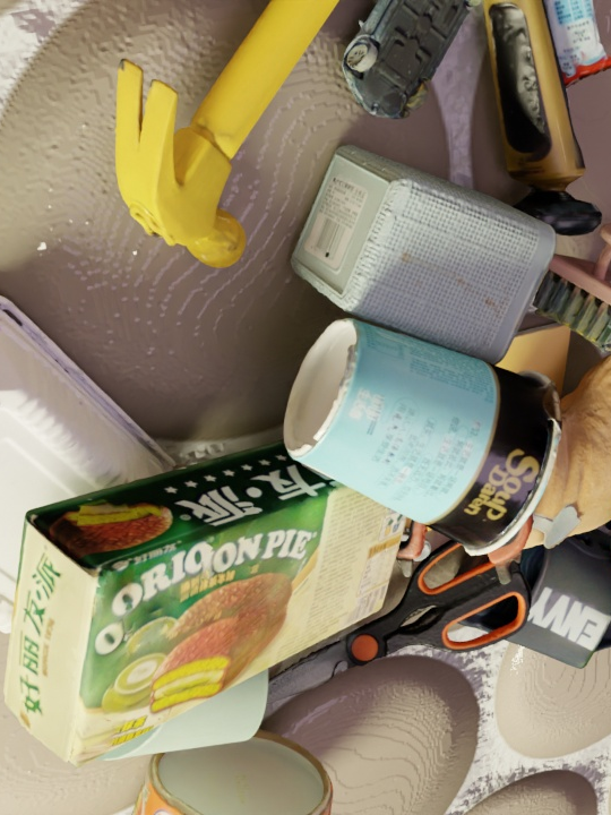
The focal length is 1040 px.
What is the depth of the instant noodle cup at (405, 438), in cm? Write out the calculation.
Opposite edges: (289, 394), (551, 474)
Real size parallel to the image plane ~ 14.7 cm
Apparent size = sqrt((551 - 289)**2 + (474 - 394)**2) = 274 px
Depth = focal length * real size / apparent size = 1040 * 14.7 / 274 = 55.8 cm
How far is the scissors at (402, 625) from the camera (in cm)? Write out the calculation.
Opposite edges: (272, 670), (528, 592)
Real size parallel to the image plane ~ 19.1 cm
Apparent size = sqrt((528 - 272)**2 + (670 - 592)**2) = 268 px
Depth = focal length * real size / apparent size = 1040 * 19.1 / 268 = 74.1 cm
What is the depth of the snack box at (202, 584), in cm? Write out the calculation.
Opposite edges: (10, 711), (400, 516)
Real size parallel to the image plane ~ 23.9 cm
Apparent size = sqrt((400 - 10)**2 + (711 - 516)**2) = 436 px
Depth = focal length * real size / apparent size = 1040 * 23.9 / 436 = 57.0 cm
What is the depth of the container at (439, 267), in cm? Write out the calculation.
Opposite edges: (309, 212), (535, 297)
Real size parallel to the image plane ~ 13.7 cm
Apparent size = sqrt((535 - 309)**2 + (297 - 212)**2) = 241 px
Depth = focal length * real size / apparent size = 1040 * 13.7 / 241 = 59.1 cm
